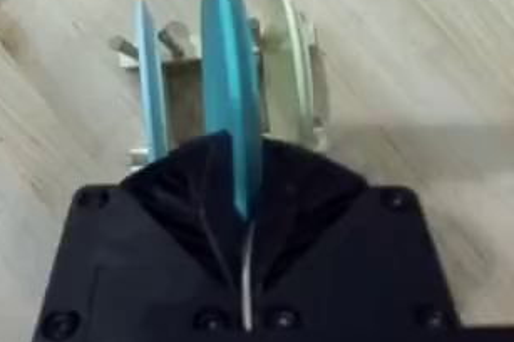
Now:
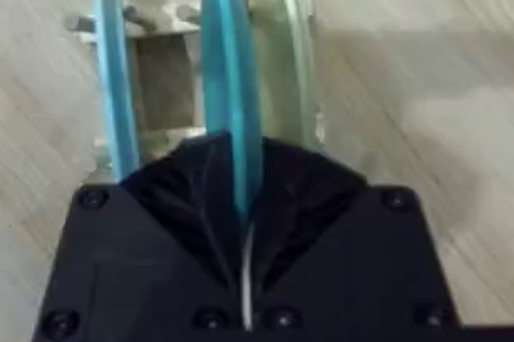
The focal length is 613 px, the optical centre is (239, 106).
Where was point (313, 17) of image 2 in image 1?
[316, 45]
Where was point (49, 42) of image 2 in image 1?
[93, 70]
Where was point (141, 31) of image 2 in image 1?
[171, 56]
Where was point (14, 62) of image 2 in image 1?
[64, 87]
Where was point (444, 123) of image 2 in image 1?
[433, 137]
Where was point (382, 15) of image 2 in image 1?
[376, 45]
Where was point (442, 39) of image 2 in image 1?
[428, 65]
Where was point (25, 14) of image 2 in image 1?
[75, 46]
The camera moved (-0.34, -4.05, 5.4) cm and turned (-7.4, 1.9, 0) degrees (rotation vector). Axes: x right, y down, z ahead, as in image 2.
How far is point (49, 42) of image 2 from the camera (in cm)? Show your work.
Match in image 1: (93, 70)
Lens distortion: small
Without the rotation = (93, 70) rotated by (7.4, -1.9, 0) degrees = (69, -11)
Parallax in y = -11 - 42 = -53 px
Pixels from centre = -11 - 106 = -117 px
Depth = (focal length * move down - pixels from centre * move ahead) / parallax = (613 * (-4.05) - (-117) * 5.4) / (-53) = (-2482.65 - (-631.8)) / (-53) = -1850.85 / (-53) = 34.9 cm
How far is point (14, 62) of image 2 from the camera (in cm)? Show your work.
Match in image 1: (64, 87)
Lens distortion: small
Without the rotation = (64, 87) rotated by (7.4, -1.9, 0) degrees = (39, 6)
Parallax in y = 6 - 62 = -56 px
Pixels from centre = 6 - 106 = -100 px
Depth = (focal length * move down - pixels from centre * move ahead) / parallax = (613 * (-4.05) - (-100) * 5.4) / (-56) = (-2482.65 - (-540)) / (-56) = -1942.65 / (-56) = 34.7 cm
